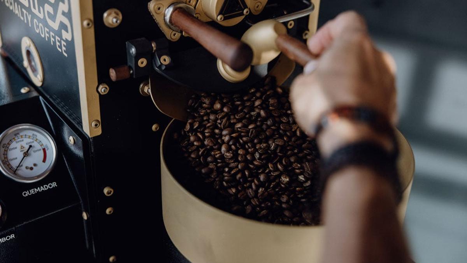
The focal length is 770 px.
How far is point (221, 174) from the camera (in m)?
0.90
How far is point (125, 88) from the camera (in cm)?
89.1
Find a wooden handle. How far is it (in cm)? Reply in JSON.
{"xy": [214, 40], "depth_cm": 78.0}
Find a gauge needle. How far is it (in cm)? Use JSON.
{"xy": [23, 156], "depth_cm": 92.9}
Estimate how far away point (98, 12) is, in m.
0.83
